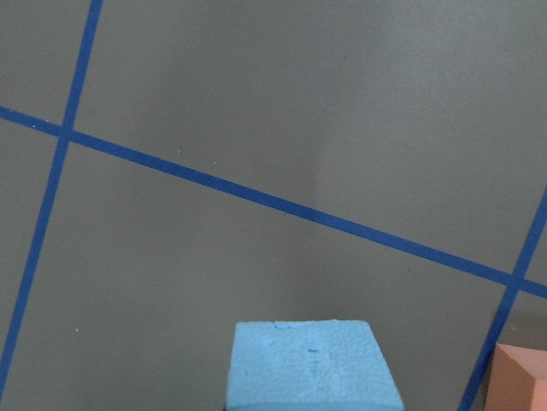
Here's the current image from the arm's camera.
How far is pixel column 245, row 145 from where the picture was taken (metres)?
0.327 m
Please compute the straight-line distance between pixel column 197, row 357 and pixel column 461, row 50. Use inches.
13.2 in
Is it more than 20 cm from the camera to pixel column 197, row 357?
yes
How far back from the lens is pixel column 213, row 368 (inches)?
13.6 in
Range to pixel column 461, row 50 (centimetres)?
30.7 cm
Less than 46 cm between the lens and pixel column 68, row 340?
yes
